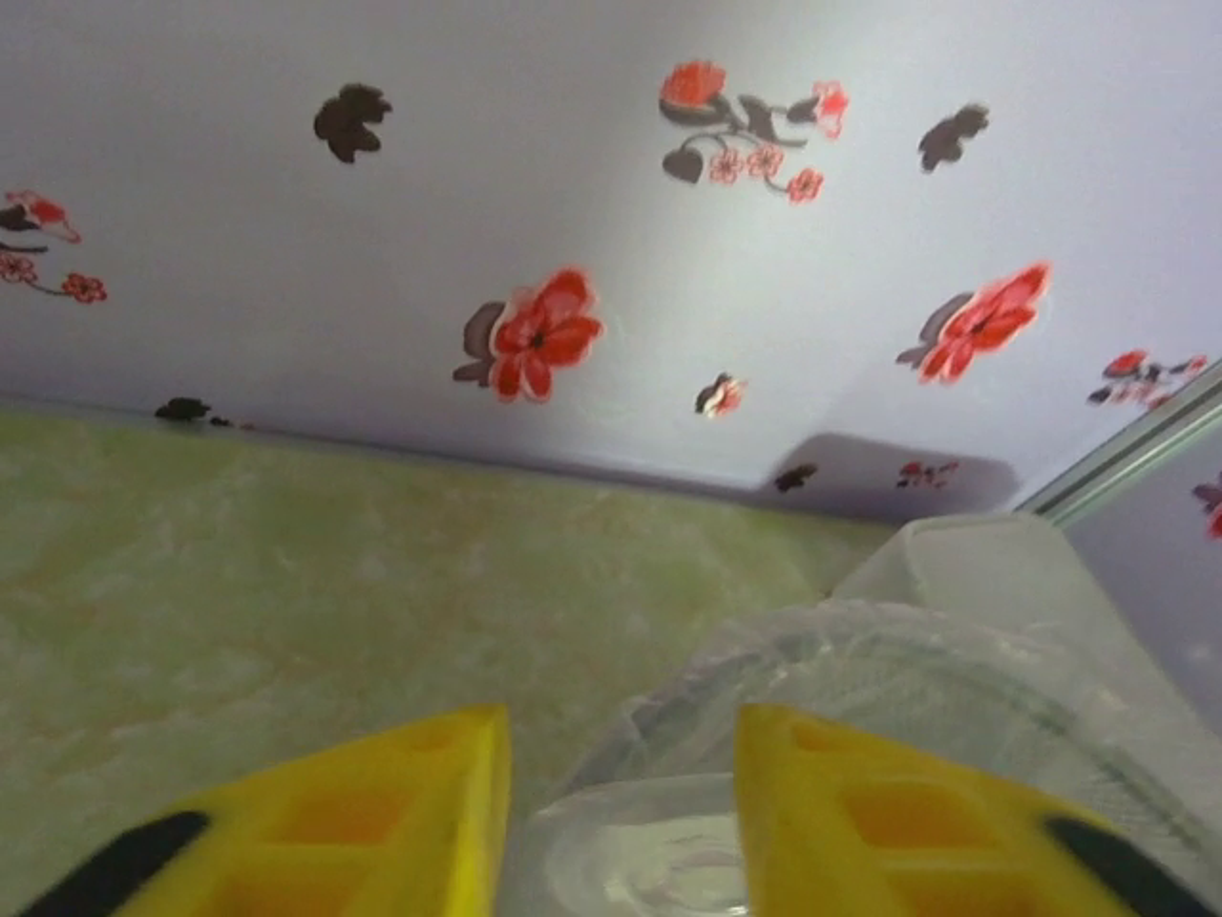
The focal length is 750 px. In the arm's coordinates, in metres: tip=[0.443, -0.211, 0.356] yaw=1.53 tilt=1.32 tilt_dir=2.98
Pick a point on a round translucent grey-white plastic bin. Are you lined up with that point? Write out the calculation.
Round translucent grey-white plastic bin: pixel (917, 660)
Spot straight below the gripper: below the picture
Error right in the picture ≈ 0.112 m
Error up in the picture ≈ 0.059 m
Picture right, in the arm's axes = (cos(yaw), sin(yaw)) = (cos(1.53), sin(1.53)) = (0.041, 0.999)
Picture up, in the arm's axes = (-sin(yaw), cos(yaw)) = (-0.999, 0.041)
Move = error right · picture right + error up · picture up = 0.112 · (0.041, 0.999) + 0.059 · (-0.999, 0.041) = (-0.054, 0.114) m
Target = tip + move = (0.443, -0.211) + (-0.054, 0.114) = (0.389, -0.097) m
Distance to move = √((-0.054)² + 0.114²) = 0.126 m
Lined up (within 0.02 m)? 0.126 ≥ 0.02, so no
